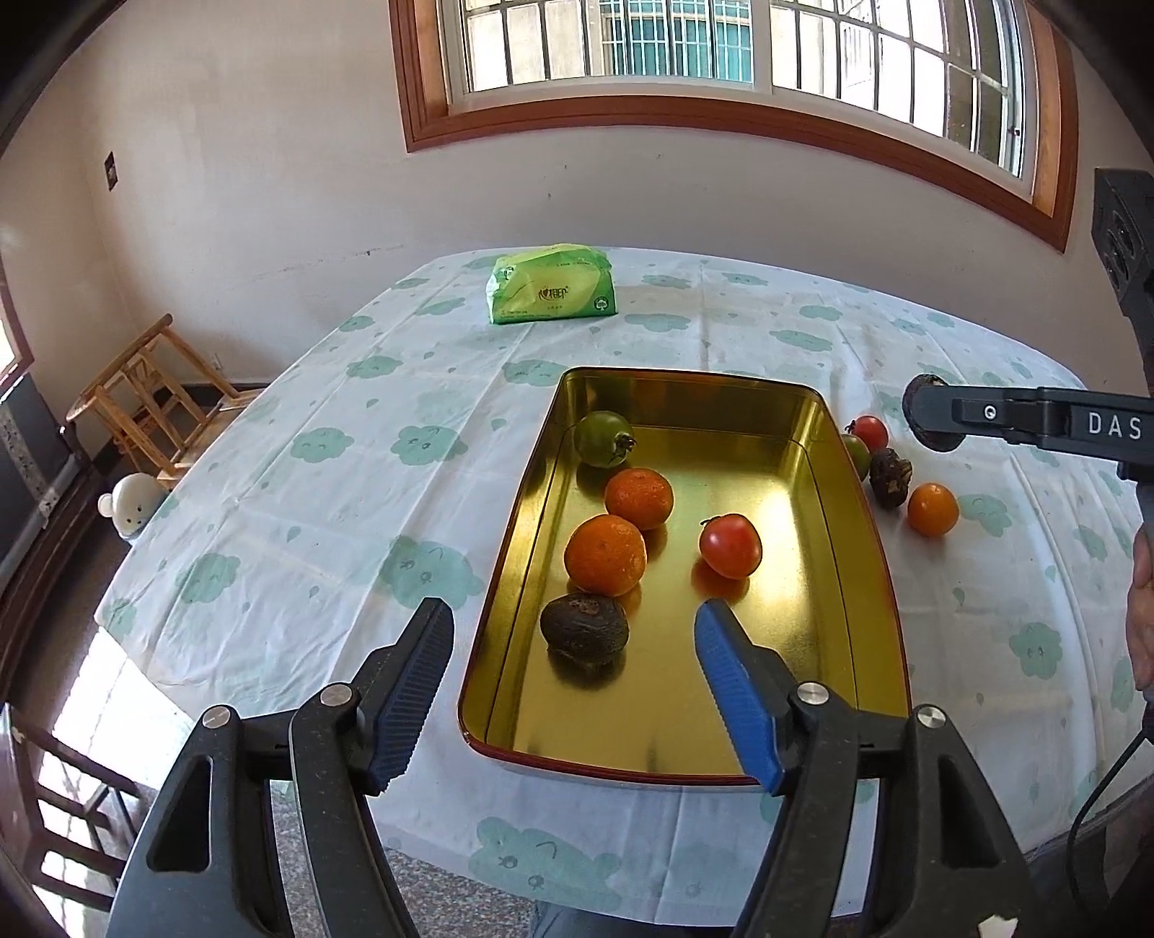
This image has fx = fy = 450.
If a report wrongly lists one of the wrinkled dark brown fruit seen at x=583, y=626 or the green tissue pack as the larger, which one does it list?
the wrinkled dark brown fruit
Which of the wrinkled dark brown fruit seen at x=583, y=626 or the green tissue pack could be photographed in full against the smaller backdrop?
the wrinkled dark brown fruit
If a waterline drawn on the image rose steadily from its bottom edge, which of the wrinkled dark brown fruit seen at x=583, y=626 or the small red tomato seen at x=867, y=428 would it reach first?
the wrinkled dark brown fruit
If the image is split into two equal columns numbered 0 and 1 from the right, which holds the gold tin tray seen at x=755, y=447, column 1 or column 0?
column 0
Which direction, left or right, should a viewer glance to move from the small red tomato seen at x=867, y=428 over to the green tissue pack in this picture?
left
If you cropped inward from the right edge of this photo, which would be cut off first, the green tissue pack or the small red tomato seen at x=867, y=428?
the small red tomato
